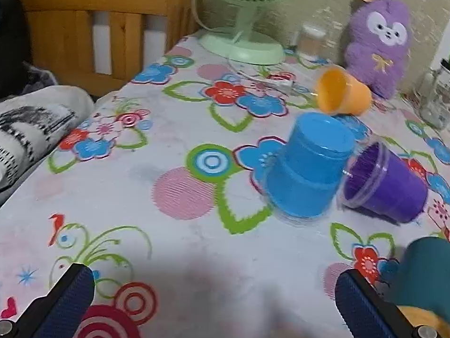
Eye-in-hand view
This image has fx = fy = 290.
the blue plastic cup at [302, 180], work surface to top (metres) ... 0.081
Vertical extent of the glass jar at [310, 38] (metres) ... 0.071
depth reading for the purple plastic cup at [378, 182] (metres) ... 0.232
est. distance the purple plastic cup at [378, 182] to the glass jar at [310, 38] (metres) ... 0.438
